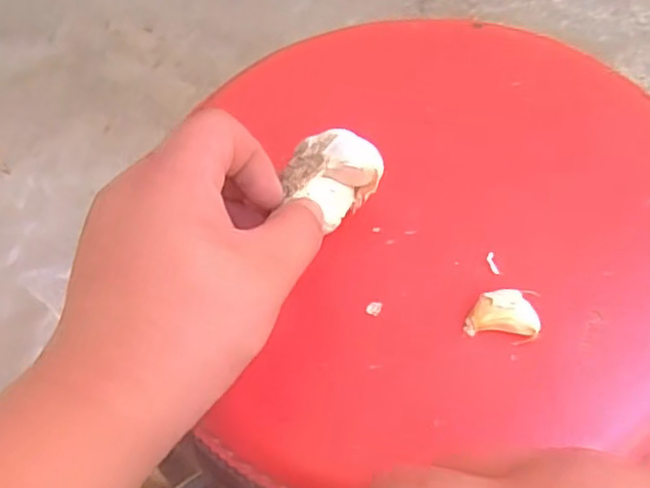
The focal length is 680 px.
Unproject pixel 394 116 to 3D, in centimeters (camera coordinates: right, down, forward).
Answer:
(3.6, -6.6, 35.4)

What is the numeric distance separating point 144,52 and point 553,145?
801 mm

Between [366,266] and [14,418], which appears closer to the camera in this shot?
[14,418]

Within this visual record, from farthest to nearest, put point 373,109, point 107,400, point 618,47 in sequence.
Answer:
point 618,47 > point 373,109 > point 107,400

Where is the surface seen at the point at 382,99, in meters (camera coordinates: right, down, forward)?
(0.030, -0.077, 0.360)

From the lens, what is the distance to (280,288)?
0.251m

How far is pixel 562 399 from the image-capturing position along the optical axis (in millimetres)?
276

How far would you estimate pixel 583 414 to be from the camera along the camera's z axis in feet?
0.896

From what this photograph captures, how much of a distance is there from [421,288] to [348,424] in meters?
0.069

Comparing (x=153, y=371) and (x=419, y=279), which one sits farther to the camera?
(x=419, y=279)

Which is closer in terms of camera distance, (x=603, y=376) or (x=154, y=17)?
(x=603, y=376)

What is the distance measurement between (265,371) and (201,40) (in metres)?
0.820

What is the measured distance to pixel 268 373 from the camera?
28.9cm

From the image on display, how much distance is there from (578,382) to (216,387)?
14.7 centimetres

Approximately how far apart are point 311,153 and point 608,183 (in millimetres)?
144

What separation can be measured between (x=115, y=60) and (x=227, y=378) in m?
0.861

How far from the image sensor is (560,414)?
0.896 ft

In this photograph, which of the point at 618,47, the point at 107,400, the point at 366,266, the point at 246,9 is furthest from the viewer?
the point at 246,9

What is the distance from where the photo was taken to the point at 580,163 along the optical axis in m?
0.331

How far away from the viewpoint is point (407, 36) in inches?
15.03

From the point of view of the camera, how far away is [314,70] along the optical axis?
374 millimetres

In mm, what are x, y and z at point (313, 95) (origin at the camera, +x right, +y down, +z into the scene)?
(-6, -79, 363)

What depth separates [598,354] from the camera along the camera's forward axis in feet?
0.931
